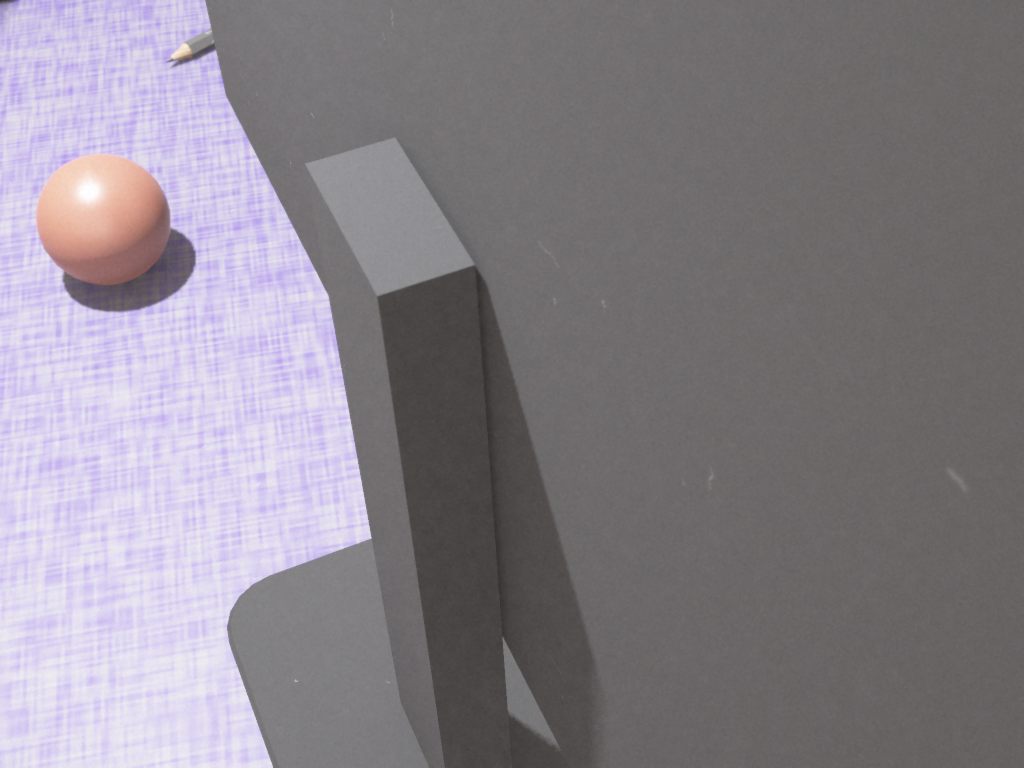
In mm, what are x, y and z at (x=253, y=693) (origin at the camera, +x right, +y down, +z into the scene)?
(-103, 124, 580)

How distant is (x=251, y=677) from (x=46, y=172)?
0.38 m

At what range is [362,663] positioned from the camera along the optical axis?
0.59 m

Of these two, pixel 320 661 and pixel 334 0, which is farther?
pixel 320 661

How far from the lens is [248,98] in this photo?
24.32 inches

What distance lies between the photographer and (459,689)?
478 mm

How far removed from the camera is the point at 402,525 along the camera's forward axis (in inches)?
16.56

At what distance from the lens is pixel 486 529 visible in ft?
1.39

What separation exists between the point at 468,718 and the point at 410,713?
6.7 centimetres

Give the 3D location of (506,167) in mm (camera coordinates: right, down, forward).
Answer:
(-1, -45, 304)

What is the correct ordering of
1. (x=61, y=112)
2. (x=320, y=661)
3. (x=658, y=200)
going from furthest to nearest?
1. (x=61, y=112)
2. (x=320, y=661)
3. (x=658, y=200)

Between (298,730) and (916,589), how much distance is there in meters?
0.41

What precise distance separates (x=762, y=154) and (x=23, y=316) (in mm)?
622

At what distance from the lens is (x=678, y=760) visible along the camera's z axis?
12.89 inches

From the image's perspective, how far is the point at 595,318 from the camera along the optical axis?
0.925ft

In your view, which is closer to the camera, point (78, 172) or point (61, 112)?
point (78, 172)

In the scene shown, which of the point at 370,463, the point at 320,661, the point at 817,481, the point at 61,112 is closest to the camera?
the point at 817,481

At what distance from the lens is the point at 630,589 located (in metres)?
0.32

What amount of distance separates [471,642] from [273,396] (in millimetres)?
273

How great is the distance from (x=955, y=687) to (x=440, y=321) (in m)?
0.19

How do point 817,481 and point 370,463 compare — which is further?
point 370,463

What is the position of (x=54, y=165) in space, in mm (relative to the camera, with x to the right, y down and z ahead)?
(-262, -125, 832)

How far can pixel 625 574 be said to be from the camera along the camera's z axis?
31.9 cm
